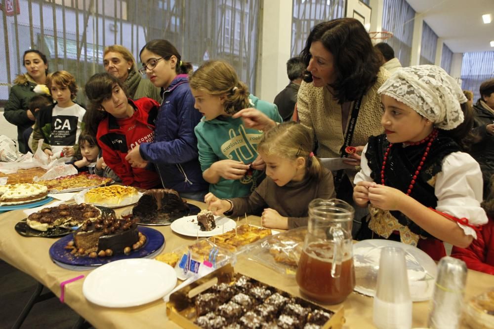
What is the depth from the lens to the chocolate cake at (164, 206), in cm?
170.9
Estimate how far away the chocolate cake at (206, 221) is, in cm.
146.0
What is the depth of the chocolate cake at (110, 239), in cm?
127.5
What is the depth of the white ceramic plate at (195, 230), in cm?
149.2
